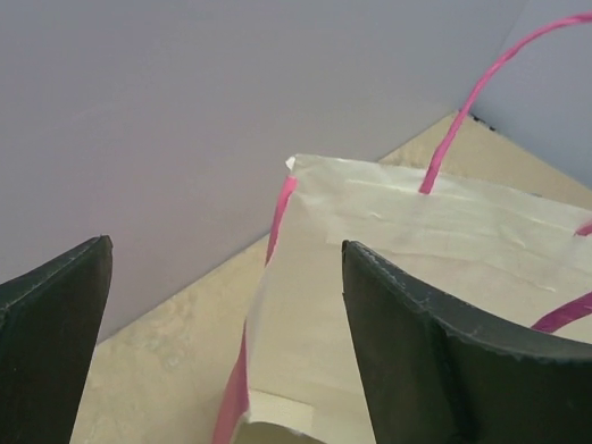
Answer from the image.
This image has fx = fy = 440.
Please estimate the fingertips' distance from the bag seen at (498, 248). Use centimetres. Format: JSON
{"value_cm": 15.4}
